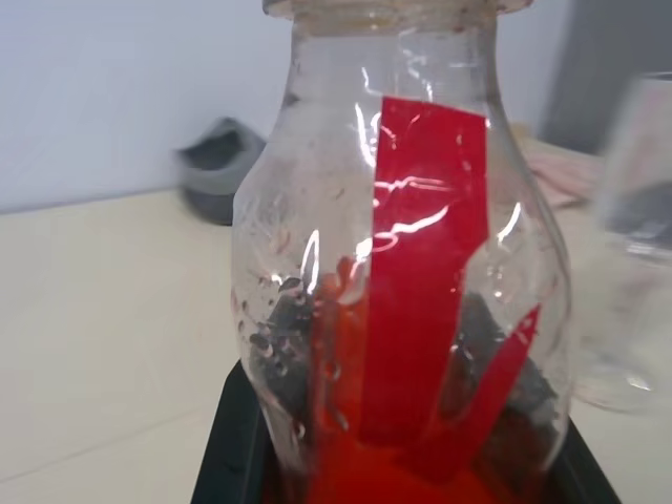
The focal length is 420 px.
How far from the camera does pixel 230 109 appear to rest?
537 mm

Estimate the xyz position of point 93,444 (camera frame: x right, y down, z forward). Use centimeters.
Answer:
(-12.7, 10.0, 21.6)

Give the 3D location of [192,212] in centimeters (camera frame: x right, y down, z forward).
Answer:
(-16.3, -4.9, 47.7)

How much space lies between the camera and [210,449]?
0.07 metres

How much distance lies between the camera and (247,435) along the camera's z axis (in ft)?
0.20

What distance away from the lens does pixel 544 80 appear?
0.81 m

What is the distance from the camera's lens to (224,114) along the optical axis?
537 mm

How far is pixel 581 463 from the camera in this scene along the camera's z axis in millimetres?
63

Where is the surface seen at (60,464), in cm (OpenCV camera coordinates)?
(-13.8, 10.5, 20.6)

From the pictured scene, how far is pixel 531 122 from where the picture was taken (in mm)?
858

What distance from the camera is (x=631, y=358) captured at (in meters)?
0.26

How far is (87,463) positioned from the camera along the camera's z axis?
207 mm
